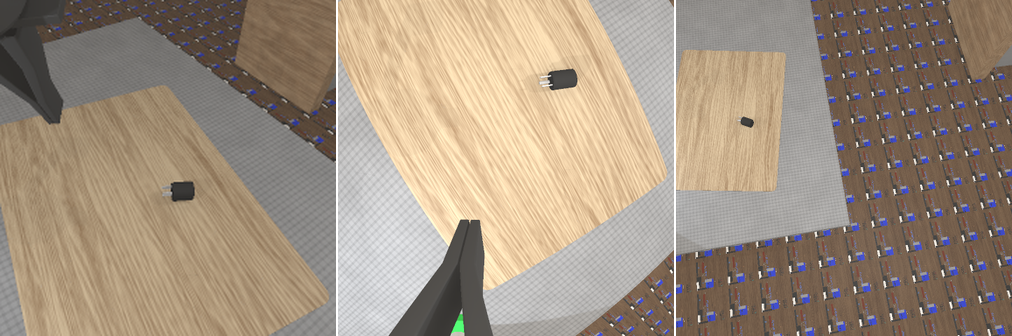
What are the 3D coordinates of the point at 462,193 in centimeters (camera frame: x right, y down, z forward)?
(-6.4, 3.7, 39.9)

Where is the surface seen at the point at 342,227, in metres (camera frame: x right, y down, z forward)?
(-0.267, 0.094, 0.390)

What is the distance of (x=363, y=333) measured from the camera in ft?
1.389

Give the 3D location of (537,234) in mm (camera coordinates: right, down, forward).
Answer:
(47, 104, 421)

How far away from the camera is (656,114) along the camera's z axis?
1.348 feet

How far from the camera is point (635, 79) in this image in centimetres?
39.8

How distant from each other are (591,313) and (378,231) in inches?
16.05

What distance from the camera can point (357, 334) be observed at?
42.3cm

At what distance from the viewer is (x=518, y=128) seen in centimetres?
39.2

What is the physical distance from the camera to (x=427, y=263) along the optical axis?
0.412 m

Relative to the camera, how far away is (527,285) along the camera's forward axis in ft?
1.430

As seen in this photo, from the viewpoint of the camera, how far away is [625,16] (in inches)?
14.92

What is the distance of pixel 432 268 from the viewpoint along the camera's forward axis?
415mm
